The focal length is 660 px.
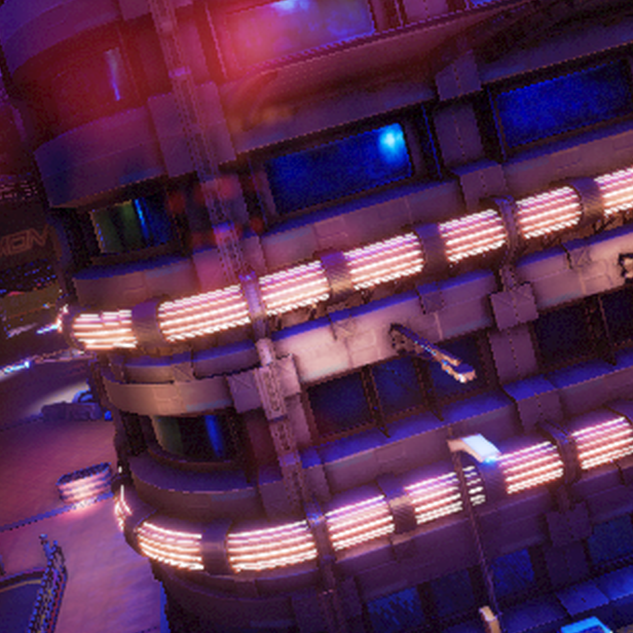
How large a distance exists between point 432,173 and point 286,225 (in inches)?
127

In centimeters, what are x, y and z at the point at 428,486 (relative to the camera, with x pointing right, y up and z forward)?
(200, -309, 1364)

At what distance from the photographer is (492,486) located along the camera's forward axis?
1366 cm

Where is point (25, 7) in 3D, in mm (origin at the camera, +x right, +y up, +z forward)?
(-5716, 6085, 11535)

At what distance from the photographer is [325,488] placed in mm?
13807

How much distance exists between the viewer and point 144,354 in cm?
1308

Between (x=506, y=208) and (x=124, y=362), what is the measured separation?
836cm

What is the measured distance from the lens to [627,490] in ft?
50.8

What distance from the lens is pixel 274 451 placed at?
1385 cm

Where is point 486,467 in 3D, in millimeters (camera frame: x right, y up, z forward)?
(3085, -2717, 13710)

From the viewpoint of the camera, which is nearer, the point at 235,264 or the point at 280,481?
the point at 235,264

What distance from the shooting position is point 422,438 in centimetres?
1421

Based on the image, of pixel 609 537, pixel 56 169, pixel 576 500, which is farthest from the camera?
pixel 609 537

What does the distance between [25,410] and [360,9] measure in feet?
119

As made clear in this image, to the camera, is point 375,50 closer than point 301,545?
Yes

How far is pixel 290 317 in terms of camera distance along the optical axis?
1323 centimetres

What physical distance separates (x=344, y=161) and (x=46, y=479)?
2358 cm

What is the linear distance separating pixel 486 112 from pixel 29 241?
29.4 m

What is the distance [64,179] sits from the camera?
12.7 metres

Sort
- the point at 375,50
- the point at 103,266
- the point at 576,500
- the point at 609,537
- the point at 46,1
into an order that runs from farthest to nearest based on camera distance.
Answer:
the point at 609,537 → the point at 576,500 → the point at 103,266 → the point at 46,1 → the point at 375,50

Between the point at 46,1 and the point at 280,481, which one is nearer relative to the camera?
the point at 46,1

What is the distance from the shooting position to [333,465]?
1390 cm

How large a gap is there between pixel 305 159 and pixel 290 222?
1.39 m
